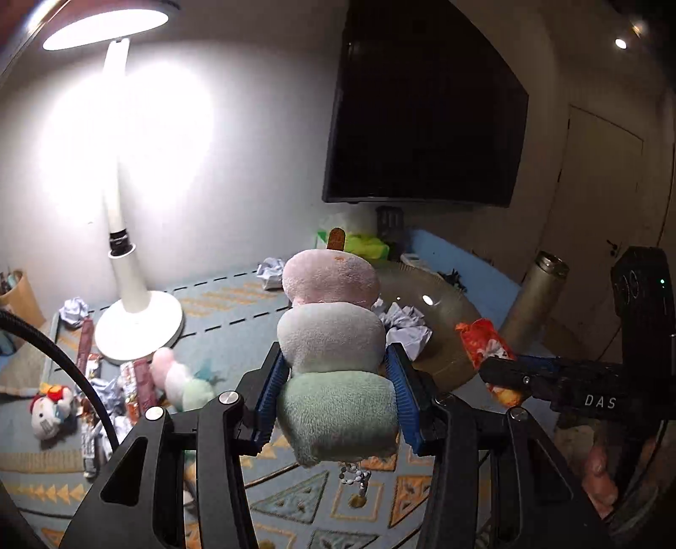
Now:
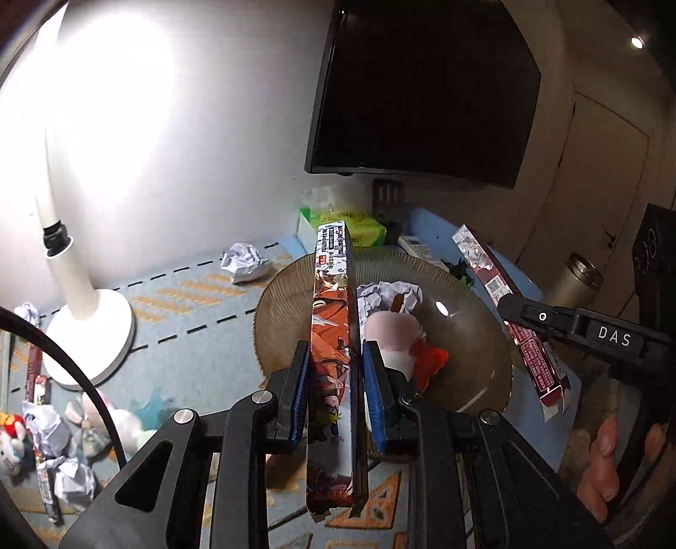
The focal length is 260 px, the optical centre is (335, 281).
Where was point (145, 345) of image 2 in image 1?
[194, 333]
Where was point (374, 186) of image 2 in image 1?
[378, 212]
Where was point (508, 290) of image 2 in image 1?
moved
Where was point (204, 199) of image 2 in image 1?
[241, 221]
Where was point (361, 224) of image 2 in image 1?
[368, 243]
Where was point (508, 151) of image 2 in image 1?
[499, 173]
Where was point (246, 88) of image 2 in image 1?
[275, 133]
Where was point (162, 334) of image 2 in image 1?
[207, 325]
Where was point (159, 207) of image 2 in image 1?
[204, 226]
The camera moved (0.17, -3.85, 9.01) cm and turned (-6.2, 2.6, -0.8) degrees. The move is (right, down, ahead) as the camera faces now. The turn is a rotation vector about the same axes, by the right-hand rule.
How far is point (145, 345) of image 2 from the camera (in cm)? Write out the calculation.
In image 1: (194, 333)
Lens distortion: too large to triangulate
Estimated depth ≈ 23.8 cm
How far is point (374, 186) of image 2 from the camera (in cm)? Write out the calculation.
In image 1: (378, 212)
Lens distortion: small
Corrected for the turn = (378, 212) rotated by (6.2, -2.6, 0.8) degrees = (368, 182)
Shift in x = 368 − 374 = -6 px, too small to triangulate
Estimated depth ≈ 48.0 cm
